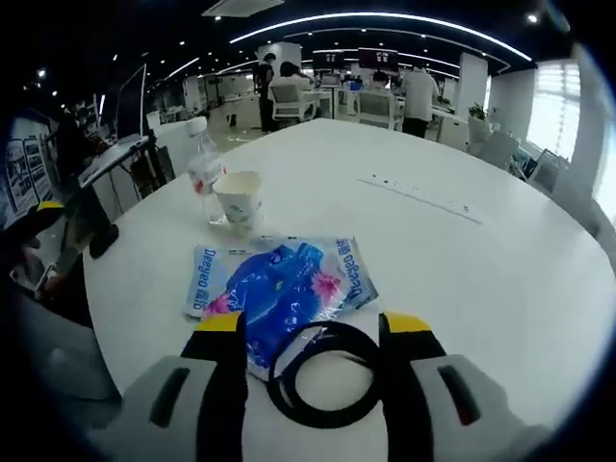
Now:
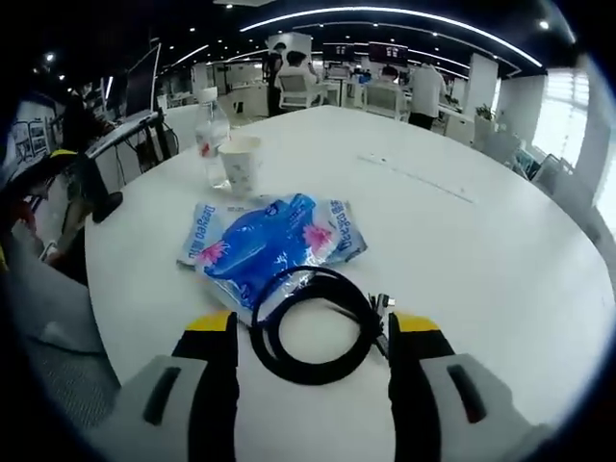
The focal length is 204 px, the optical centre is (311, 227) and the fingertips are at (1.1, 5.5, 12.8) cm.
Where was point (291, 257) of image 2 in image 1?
[301, 308]
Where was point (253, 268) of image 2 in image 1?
[264, 326]
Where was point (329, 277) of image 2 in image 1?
[342, 329]
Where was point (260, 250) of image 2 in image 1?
[270, 309]
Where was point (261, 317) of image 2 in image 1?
[277, 373]
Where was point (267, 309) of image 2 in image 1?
[282, 365]
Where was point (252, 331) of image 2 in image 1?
[269, 385]
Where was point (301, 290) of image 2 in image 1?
[315, 343]
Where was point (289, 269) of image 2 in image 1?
[301, 327]
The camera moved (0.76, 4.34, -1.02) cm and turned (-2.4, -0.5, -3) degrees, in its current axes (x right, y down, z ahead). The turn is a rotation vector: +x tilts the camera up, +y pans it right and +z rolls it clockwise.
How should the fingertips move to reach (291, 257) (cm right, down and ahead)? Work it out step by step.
In image 1: (301, 308)
Lens distortion: too large to triangulate
Estimated depth: about 19.0 cm
Right of the camera = (x - centre x) * depth / focal length = (291 - 311) * 19.0 / 204 = -1.9 cm
Down from the camera = (y - centre y) * depth / focal length = (257 - 227) * 19.0 / 204 = 2.8 cm
From the fingertips = (right, down, depth) - fingertips = (-1.9, 2.8, 19.0) - (1.1, 5.5, 12.8) = (-3.0, -2.7, 6.2) cm
If I closed now, would that point be between the fingertips? no
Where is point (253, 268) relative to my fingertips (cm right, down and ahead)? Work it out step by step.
In image 1: (264, 326)
Lens distortion: too large to triangulate
Estimated depth: about 17.2 cm
Right of the camera: about -5.1 cm
Down from the camera: about 3.6 cm
From the fingertips = (right, down, depth) - fingertips = (-5.1, 3.6, 17.2) - (1.1, 5.5, 12.8) = (-6.2, -1.9, 4.4) cm
If I closed now, would that point be between the fingertips? no
